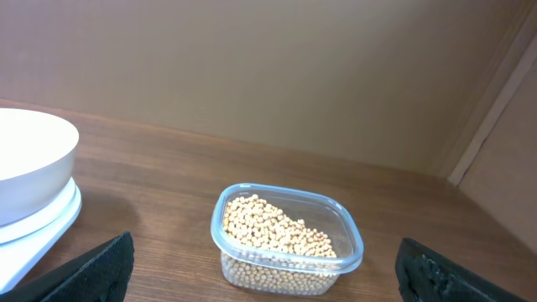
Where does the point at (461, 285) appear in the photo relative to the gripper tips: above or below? The point at (461, 285) appears below the gripper tips in the photo.
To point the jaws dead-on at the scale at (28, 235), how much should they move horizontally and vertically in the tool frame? Move the gripper 23.4 centimetres left and 11.5 centimetres down.
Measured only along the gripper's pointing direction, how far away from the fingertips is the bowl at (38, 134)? 23.5 centimetres along the approach axis.
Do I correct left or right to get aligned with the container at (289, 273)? I'd say right.
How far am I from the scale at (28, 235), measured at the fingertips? About 29.3 centimetres from the scale at (28, 235).
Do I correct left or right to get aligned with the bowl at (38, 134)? Left for the bowl at (38, 134).
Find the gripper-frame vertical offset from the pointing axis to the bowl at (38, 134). The TCP, moving up or down in gripper coordinates to center on the bowl at (38, 134), needs to go 4.8 centimetres down.
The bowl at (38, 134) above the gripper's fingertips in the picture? Yes.
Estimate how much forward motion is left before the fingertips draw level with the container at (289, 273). Roughly 11.8 centimetres ahead of the tips.
